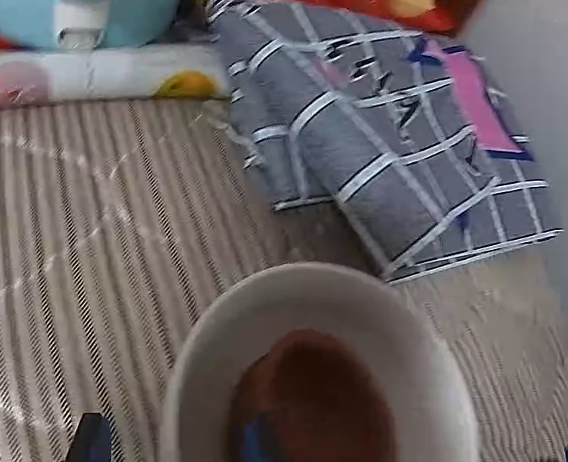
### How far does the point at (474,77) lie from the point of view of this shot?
14.3 inches.

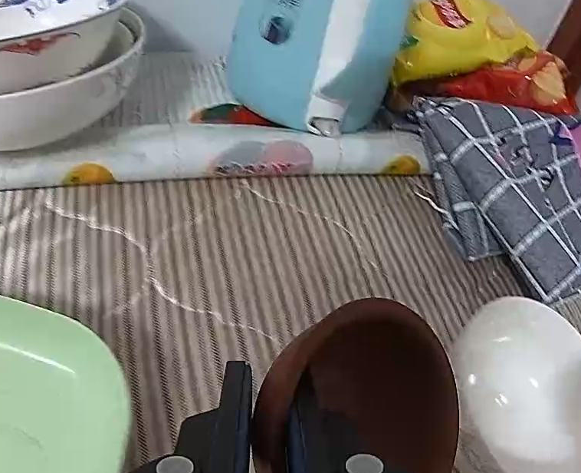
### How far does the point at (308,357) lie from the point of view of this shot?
4.1 inches.

